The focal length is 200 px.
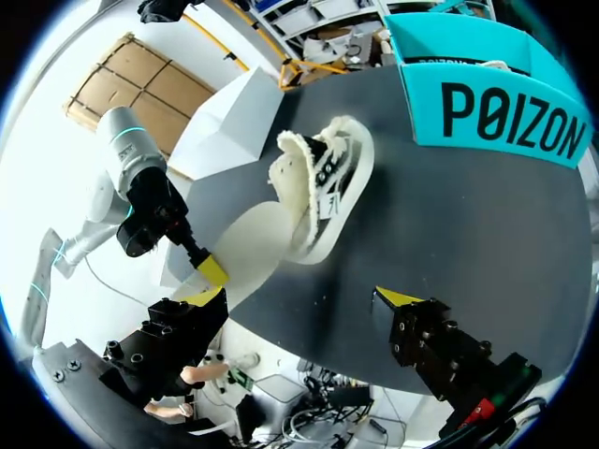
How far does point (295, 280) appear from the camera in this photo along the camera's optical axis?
0.316 m

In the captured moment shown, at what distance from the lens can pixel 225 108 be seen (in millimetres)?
648

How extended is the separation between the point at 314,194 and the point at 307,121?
0.970 feet

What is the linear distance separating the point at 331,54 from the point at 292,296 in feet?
8.339

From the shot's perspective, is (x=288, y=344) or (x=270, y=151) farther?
(x=270, y=151)

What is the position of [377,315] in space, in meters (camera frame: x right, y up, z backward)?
(0.042, -0.051, -0.094)

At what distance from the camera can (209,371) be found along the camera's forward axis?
91.7 cm

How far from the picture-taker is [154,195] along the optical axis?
200mm

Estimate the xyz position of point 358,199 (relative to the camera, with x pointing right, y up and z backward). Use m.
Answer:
(0.092, 0.036, -0.303)

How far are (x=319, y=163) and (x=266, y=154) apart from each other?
29.0 cm

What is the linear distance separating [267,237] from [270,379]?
3.351 ft

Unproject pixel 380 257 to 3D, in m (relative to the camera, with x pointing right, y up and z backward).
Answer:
(0.110, -0.049, -0.256)

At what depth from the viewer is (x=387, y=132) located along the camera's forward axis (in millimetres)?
312

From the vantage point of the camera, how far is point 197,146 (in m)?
0.452

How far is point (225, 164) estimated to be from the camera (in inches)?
21.12

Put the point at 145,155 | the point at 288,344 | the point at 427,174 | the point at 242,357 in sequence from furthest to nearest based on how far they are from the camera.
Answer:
the point at 242,357 → the point at 288,344 → the point at 427,174 → the point at 145,155

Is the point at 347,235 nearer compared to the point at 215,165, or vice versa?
the point at 347,235

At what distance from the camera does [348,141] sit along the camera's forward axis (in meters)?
0.276

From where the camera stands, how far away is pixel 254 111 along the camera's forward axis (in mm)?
463

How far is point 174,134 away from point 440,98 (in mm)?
1547

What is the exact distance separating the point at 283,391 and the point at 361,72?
1.314 m

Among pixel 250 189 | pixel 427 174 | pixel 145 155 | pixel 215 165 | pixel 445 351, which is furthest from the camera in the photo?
pixel 215 165

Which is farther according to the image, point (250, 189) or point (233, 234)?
point (250, 189)
